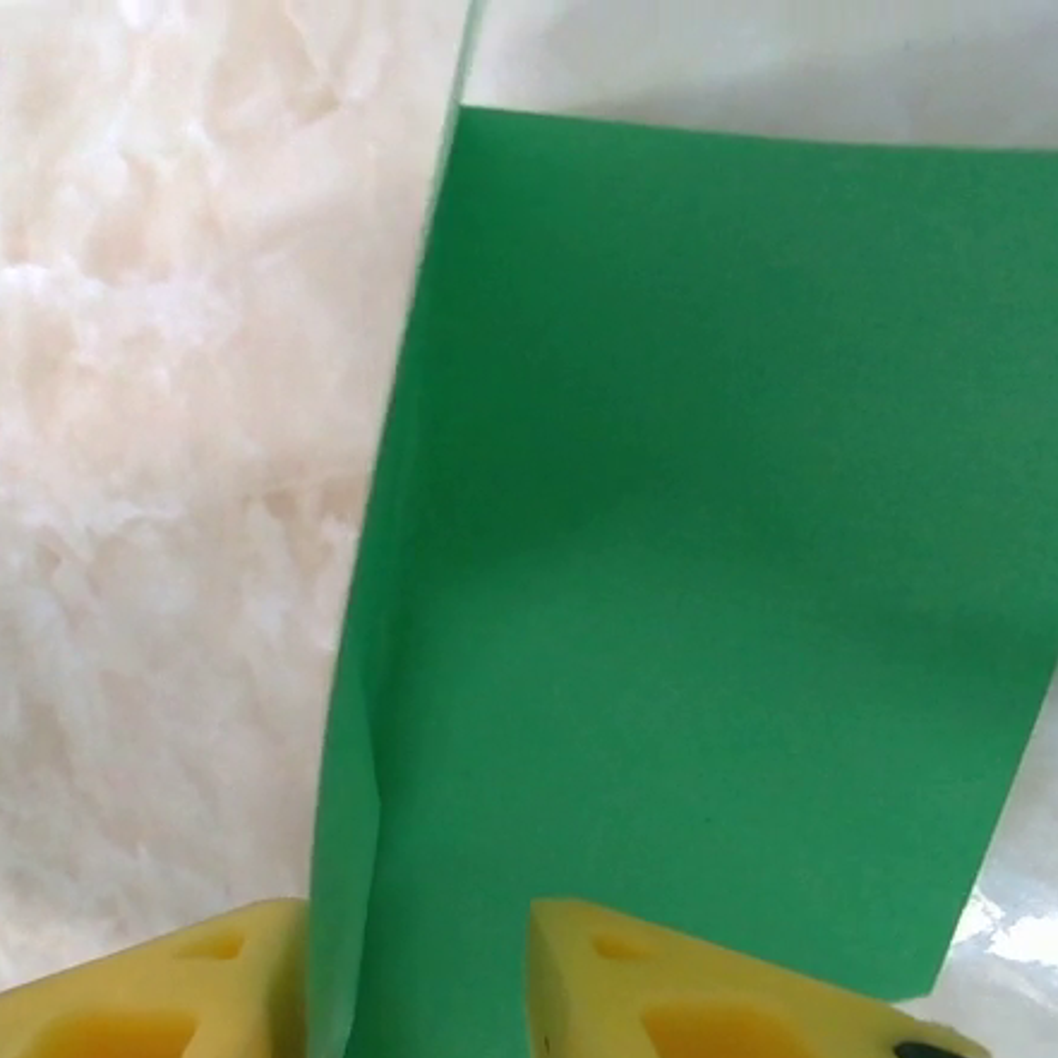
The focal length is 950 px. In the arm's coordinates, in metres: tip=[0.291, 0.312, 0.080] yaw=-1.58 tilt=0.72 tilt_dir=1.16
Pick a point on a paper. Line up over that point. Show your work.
Paper: pixel (730, 555)
Going straight down, the gripper lands at: (693, 751)
Gap right in the picture ≈ 0.005 m
Gap up in the picture ≈ 0.031 m
Picture right, in the arm's axes = (cos(yaw), sin(yaw)) = (cos(-1.58), sin(-1.58)) = (-0.009, -1.000)
Picture up, in the arm's axes = (-sin(yaw), cos(yaw)) = (1.000, -0.009)
Move = gap right × picture right + gap up × picture up = 0.005 × (-0.009, -1.000) + 0.031 × (1.000, -0.009) = (0.031, -0.005) m
Goal = tip + move = (0.291, 0.312) + (0.031, -0.005) = (0.322, 0.307) m
Length of the move = √(0.031² + (-0.005)²) = 0.031 m
Lined up to begin with (within 0.02 m)? 0.031 ≥ 0.02, so no
